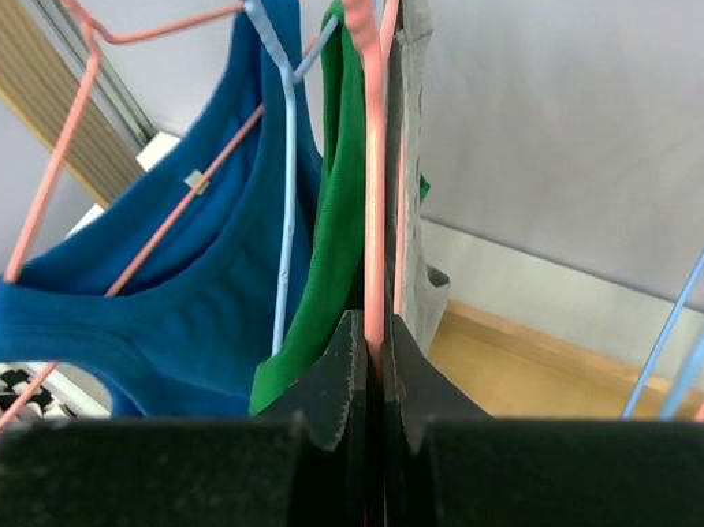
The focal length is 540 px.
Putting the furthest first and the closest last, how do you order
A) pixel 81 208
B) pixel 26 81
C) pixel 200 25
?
pixel 81 208 → pixel 200 25 → pixel 26 81

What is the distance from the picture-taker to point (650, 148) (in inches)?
18.16

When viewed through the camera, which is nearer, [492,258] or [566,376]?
[566,376]

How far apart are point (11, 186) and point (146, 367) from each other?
1.847 ft

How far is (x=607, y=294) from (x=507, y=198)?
0.18 m

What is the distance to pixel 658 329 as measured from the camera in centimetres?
61.6

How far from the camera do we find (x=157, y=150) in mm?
905

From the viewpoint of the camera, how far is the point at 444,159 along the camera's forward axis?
0.62 m

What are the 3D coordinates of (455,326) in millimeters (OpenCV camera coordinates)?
(126, 76, 641)

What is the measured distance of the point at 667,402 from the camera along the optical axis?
0.53m

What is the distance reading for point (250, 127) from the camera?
0.37m

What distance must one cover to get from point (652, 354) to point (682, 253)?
120 millimetres

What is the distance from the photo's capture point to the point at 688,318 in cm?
61.5

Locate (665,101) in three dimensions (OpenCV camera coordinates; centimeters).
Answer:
(25.5, -13.2, 41.7)

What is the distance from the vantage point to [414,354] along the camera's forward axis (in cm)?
10.8

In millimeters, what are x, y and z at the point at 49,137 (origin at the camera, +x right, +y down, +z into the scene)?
(-213, -90, 385)

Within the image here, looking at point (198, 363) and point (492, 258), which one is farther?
point (492, 258)

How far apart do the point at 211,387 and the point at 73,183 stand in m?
0.58

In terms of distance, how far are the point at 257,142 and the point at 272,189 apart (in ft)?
0.12

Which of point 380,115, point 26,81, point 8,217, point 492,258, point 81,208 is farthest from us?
point 81,208

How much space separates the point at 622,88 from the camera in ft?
1.40

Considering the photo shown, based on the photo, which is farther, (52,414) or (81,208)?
(81,208)

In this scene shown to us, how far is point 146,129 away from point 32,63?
1.947ft
